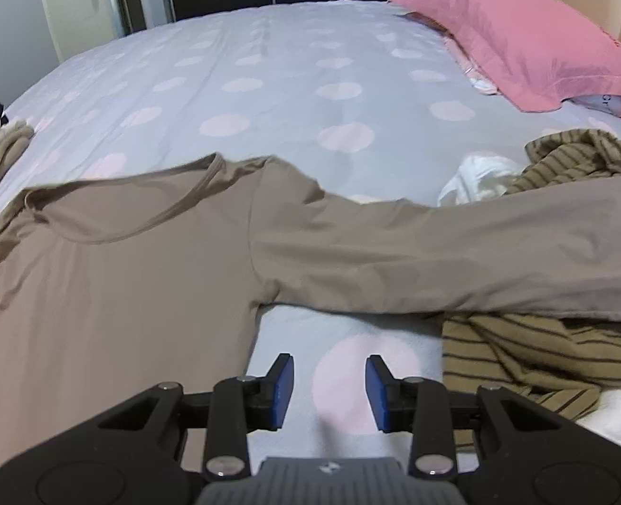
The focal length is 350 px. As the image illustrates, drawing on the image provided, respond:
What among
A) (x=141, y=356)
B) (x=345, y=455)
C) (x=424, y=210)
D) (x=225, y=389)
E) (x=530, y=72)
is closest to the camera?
(x=225, y=389)

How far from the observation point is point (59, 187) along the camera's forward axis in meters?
0.382

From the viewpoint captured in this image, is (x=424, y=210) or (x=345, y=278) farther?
(x=424, y=210)

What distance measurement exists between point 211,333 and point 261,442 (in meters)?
0.089

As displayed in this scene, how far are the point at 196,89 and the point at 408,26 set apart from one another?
65.2 cm

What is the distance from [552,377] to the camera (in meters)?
0.169

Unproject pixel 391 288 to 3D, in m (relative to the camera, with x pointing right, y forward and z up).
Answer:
(0.055, 0.238, -0.024)

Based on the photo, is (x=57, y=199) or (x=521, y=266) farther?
(x=57, y=199)

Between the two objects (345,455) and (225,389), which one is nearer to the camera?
(225,389)

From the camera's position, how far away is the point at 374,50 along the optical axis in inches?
26.26

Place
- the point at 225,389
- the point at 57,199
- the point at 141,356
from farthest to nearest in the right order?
1. the point at 57,199
2. the point at 141,356
3. the point at 225,389

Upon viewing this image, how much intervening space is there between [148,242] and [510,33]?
2.380 feet

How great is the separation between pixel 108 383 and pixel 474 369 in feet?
0.848

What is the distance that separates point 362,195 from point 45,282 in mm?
337

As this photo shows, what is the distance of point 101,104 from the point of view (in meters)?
0.600

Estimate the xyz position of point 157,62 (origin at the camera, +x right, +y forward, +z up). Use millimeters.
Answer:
(-384, 743, 478)

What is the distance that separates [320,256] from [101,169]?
13.68 inches

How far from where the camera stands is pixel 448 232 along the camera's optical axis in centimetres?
25.8

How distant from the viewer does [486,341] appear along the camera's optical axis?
0.662 feet

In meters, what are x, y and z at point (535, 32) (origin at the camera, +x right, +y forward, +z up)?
(0.434, 0.502, 0.451)

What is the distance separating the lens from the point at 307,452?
0.633 feet

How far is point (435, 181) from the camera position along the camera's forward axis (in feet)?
1.154

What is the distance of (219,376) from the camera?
0.228m
